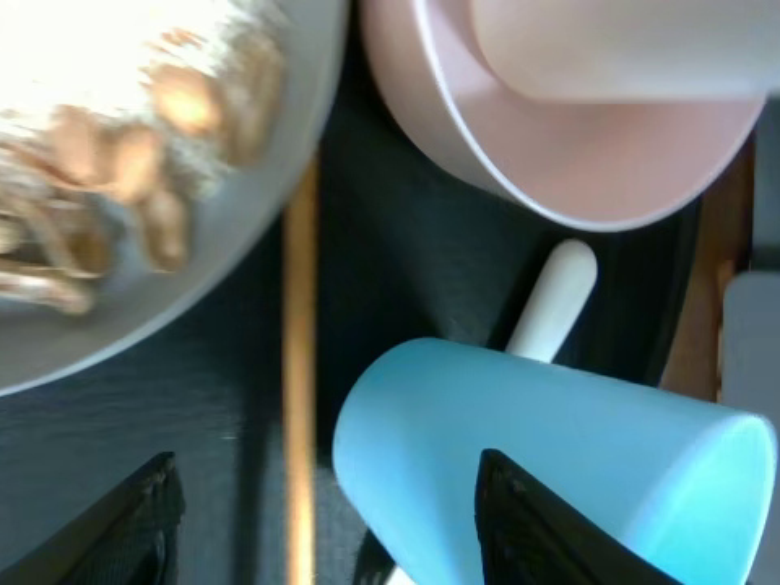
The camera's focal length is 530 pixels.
Input: Would a rightward sideways sweep of the gripper, in the camera's view, be the direction that could clip the blue cup?
Output: Yes
Input: Is the blue cup in the direction the gripper goes when it moves left in the camera image?
Output: No
